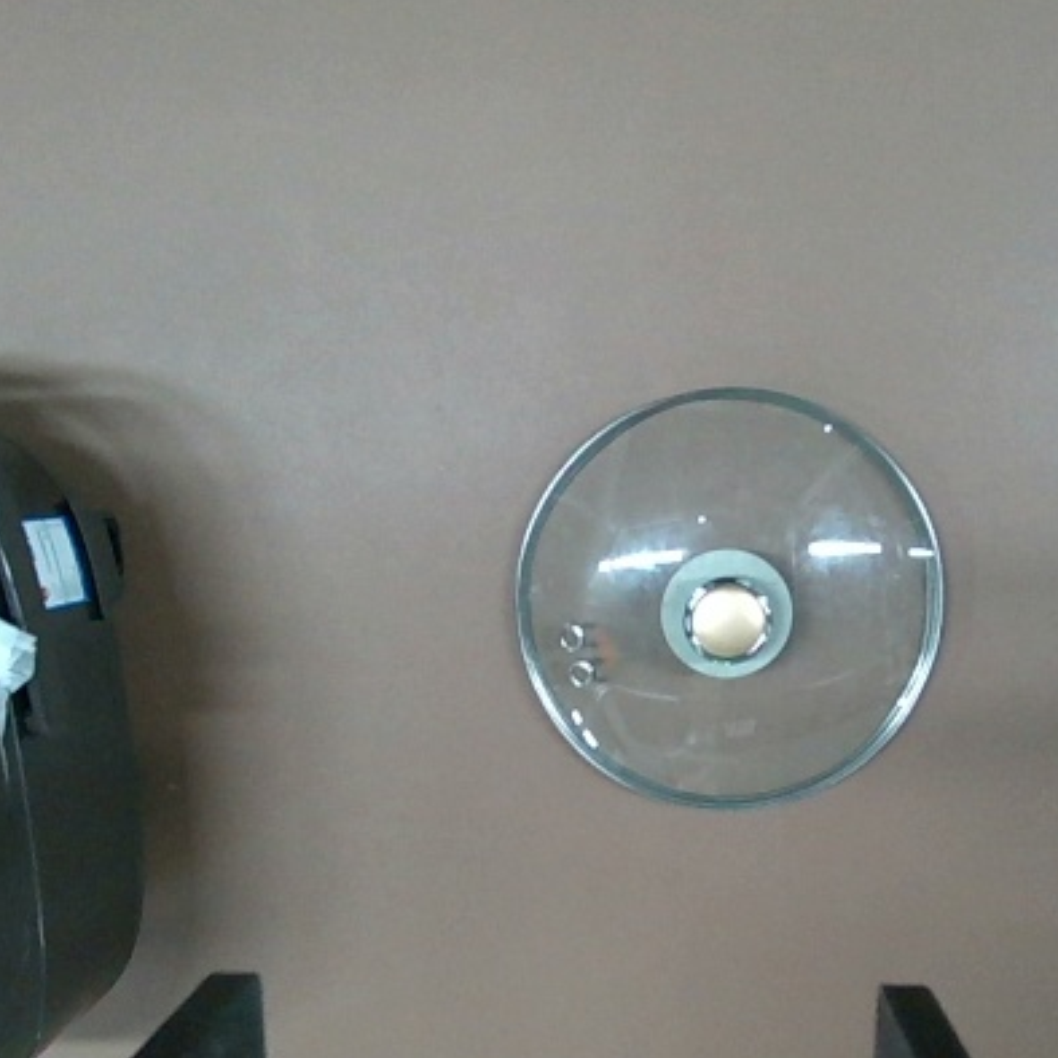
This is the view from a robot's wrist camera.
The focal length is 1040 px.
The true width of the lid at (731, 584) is 0.240 m.
